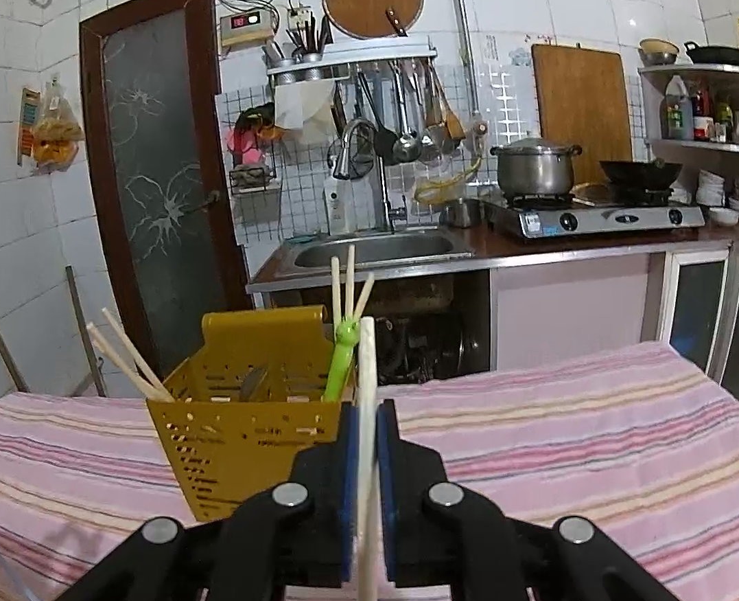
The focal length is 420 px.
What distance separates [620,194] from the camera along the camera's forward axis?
4.057 feet

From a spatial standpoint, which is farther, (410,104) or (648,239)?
(410,104)

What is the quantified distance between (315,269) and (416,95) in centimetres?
75.2

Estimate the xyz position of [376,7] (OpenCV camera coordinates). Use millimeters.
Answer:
(28, -1069, 1282)

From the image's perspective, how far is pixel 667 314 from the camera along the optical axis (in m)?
1.08

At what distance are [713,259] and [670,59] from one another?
35.53 inches

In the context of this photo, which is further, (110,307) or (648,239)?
(110,307)

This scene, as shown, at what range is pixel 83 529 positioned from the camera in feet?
0.94

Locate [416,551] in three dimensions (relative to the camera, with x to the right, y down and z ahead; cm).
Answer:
(0.8, 4.3, 6.4)

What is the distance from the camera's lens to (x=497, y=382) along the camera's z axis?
466 millimetres

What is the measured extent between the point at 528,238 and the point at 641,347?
2.080 ft

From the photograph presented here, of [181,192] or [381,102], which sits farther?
[181,192]

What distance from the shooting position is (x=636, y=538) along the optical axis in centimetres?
23.2

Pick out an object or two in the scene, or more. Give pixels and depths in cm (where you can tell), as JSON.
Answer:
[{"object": "chopstick", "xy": [366, 469]}, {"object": "yellow caddy", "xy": [240, 435], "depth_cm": 27.6}]

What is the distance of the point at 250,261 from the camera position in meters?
1.59

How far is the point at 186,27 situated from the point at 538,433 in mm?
1739

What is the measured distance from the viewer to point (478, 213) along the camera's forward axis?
144.0cm

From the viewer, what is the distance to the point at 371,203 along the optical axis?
1.50m
